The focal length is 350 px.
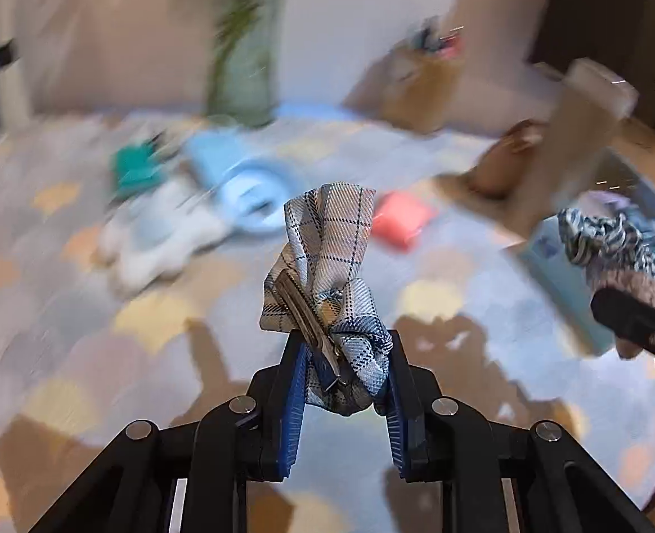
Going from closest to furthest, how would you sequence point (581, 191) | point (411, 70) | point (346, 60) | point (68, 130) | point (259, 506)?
1. point (259, 506)
2. point (581, 191)
3. point (68, 130)
4. point (411, 70)
5. point (346, 60)

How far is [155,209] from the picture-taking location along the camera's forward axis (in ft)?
0.670

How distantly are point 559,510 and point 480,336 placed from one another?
203mm

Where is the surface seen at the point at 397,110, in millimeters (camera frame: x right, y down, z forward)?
(92, -207, 422)

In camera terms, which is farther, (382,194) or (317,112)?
(317,112)

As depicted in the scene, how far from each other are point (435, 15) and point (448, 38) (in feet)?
0.158

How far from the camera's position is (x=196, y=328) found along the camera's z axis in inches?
7.85

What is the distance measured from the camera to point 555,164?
26.3 cm

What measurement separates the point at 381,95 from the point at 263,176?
0.294 m

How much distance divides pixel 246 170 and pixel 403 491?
0.252m

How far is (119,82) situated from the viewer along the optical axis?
357 millimetres

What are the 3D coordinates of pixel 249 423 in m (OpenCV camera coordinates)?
(-0.019, 0.037, 0.074)

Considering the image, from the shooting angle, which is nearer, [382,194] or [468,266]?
[468,266]

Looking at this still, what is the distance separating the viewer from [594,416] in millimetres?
192

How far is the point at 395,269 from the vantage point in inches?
10.29

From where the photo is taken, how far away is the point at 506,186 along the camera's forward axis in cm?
33.7

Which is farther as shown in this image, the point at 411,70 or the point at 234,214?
the point at 411,70

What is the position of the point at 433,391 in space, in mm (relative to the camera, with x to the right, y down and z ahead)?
(28, 33, 85)

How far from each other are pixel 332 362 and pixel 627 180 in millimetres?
625

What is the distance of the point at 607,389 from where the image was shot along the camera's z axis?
20.8cm

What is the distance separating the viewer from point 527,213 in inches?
12.05

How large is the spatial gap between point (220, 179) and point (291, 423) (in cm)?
21.0

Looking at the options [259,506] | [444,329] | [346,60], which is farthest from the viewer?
[346,60]
